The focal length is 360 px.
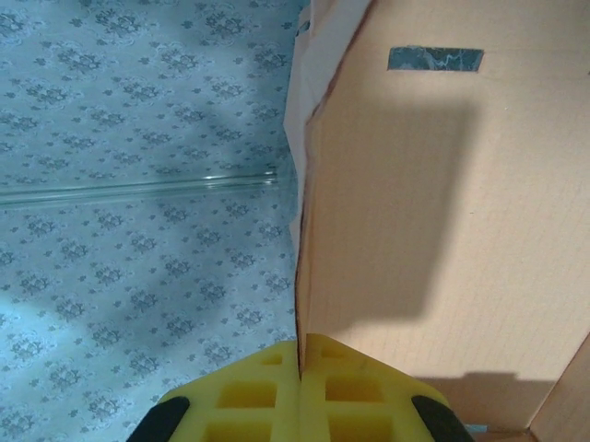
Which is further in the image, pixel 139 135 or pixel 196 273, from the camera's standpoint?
pixel 196 273

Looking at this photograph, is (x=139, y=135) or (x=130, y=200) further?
(x=130, y=200)

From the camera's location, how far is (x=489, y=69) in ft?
0.323

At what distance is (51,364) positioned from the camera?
0.620 m

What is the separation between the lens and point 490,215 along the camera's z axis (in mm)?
113

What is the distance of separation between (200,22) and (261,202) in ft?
1.343

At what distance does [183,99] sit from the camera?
57.5 centimetres

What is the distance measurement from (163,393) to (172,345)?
0.264 feet

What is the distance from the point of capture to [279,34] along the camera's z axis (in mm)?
491

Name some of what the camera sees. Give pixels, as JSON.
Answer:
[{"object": "raised box panel", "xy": [433, 212]}]

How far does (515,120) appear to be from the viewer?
4.07 inches

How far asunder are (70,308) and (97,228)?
0.162 meters

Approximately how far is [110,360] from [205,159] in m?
0.414

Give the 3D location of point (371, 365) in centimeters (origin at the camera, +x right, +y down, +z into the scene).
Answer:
(1.6, 3.0, 7.5)

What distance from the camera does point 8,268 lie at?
0.674m

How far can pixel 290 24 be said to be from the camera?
18.82 inches

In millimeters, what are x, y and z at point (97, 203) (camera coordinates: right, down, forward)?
(-416, -37, 748)

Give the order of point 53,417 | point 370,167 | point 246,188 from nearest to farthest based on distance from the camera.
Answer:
point 370,167 < point 53,417 < point 246,188
